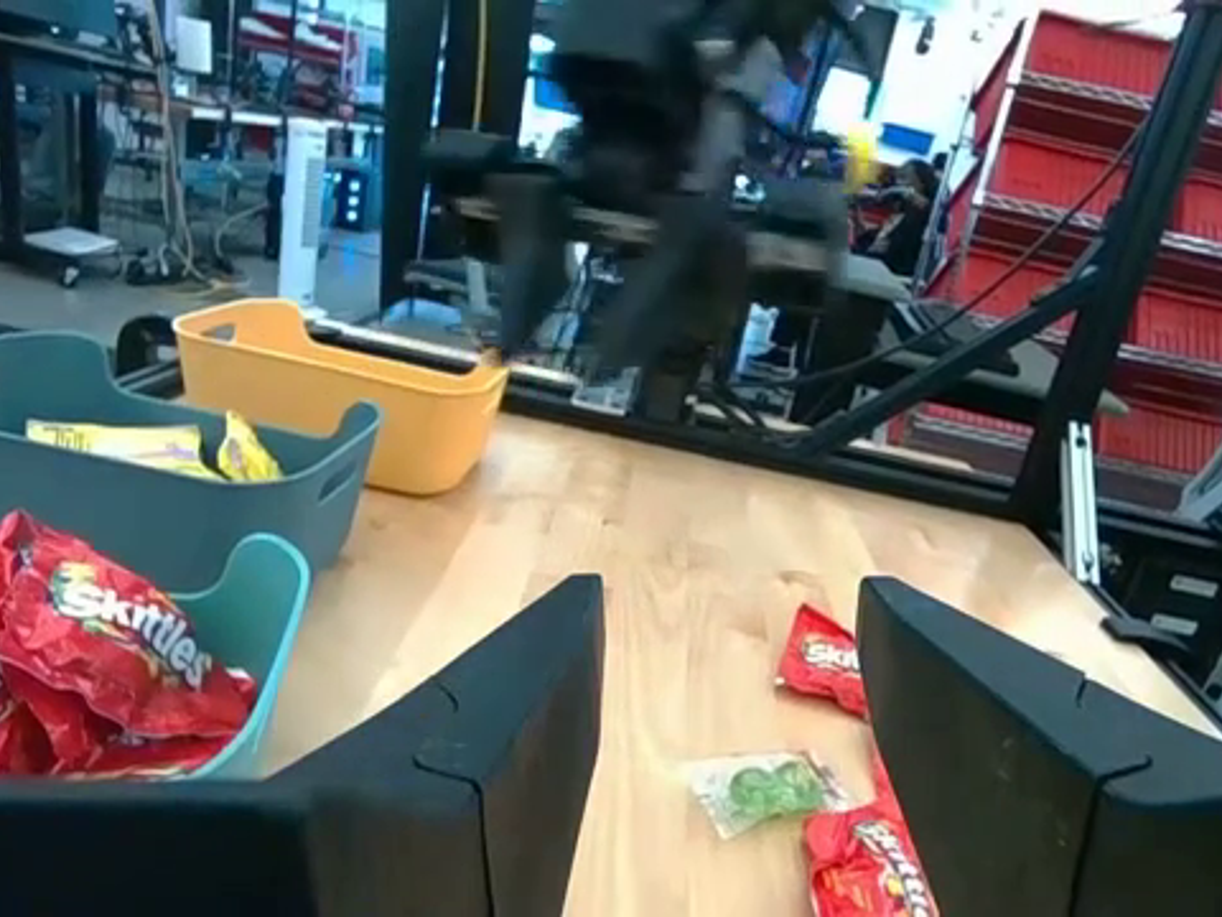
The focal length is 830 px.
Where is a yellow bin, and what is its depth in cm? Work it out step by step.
Pixel: (260, 370)
Edges: (178, 345), (484, 442)
Size in pixels = sqrt((484 - 178)**2 + (442 - 345)**2) = 321 px
Actual size ~ 19.6 cm
Distance from the camera = focal length * actual size / size in pixels = 830 * 19.6 / 321 = 50.7 cm
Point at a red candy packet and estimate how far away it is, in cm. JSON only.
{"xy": [821, 671], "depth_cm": 43.0}
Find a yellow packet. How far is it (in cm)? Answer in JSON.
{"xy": [243, 447], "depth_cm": 40.7}
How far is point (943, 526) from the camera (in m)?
0.739
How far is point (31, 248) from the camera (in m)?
3.506
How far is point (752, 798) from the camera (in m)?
0.350
